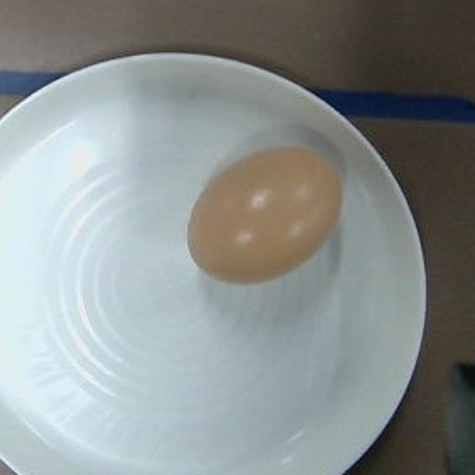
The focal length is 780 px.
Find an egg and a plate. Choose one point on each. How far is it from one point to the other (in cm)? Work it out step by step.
Egg: at (266, 215), depth ≈ 28.1 cm
Plate: at (34, 283), depth ≈ 30.3 cm
Offset across the image ≈ 9.0 cm
Depth offset = 30.3 − 28.1 = 2.2 cm
Straight-line distance = √(offset across the image² + depth offset²) = √(9.0² + 2.2²) = 9.3 cm
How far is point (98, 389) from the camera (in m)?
0.31
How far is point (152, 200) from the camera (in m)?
0.30
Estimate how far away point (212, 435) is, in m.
0.30
